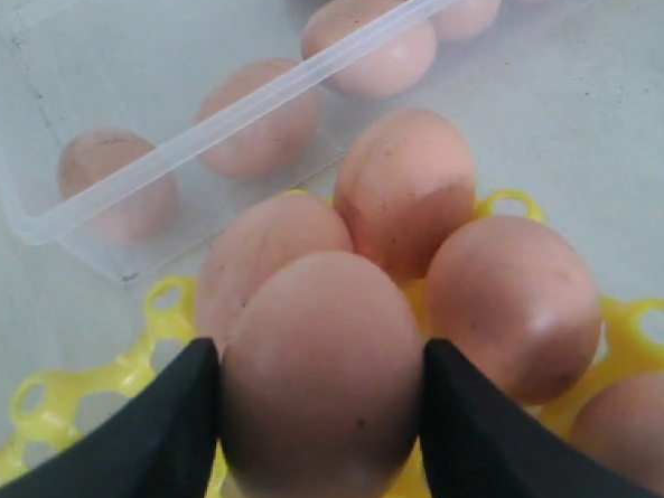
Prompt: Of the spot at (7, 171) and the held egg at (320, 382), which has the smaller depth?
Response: the held egg at (320, 382)

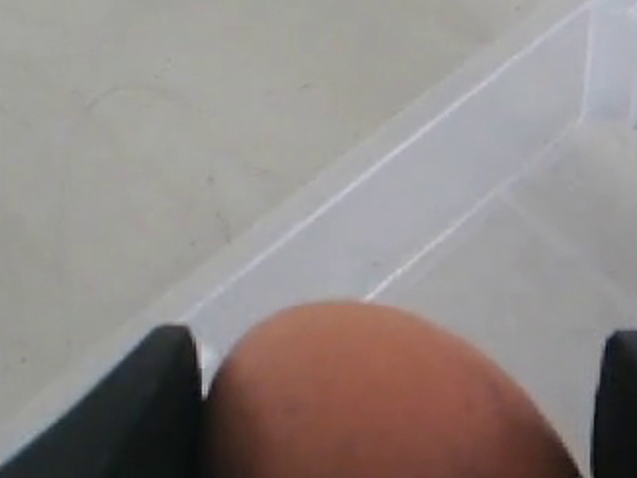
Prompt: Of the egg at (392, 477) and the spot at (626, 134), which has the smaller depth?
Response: the egg at (392, 477)

